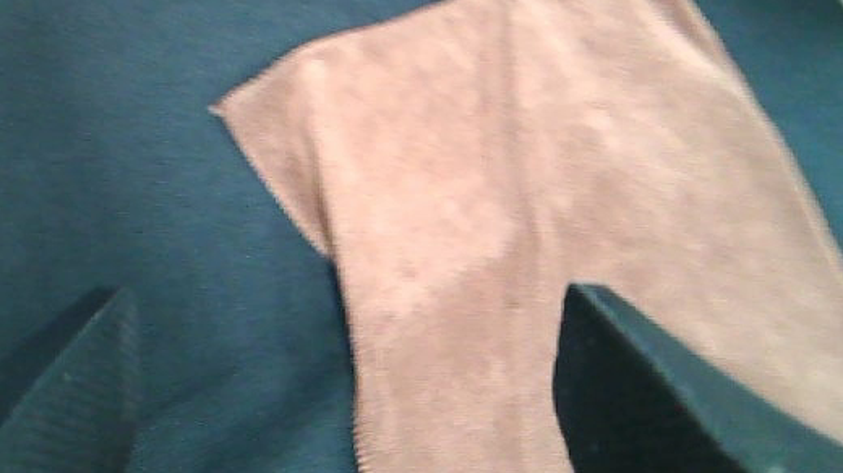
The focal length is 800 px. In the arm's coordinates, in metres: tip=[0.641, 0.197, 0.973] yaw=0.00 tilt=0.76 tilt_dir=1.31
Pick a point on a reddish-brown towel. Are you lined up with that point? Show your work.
Reddish-brown towel: at (547, 128)
Going straight down, the gripper lands at: (197, 406)
Gap right in the picture ≈ 0.183 m
Gap up in the picture ≈ 0.149 m
Picture right, in the arm's axes = (cos(yaw), sin(yaw)) = (cos(0.00), sin(0.00)) = (1.000, 0.000)
Picture up, in the arm's axes = (-sin(yaw), cos(yaw)) = (0.000, 1.000)
Move = gap right · picture right + gap up · picture up = 0.183 · (1.000, 0.000) + 0.149 · (0.000, 1.000) = (0.183, 0.149) m
Goal = tip + move = (0.641, 0.197) + (0.183, 0.149) = (0.824, 0.346) m
Length of the move = √(0.183² + 0.149²) = 0.236 m
Lined up (within 0.02 m)? 0.236 ≥ 0.02, so no
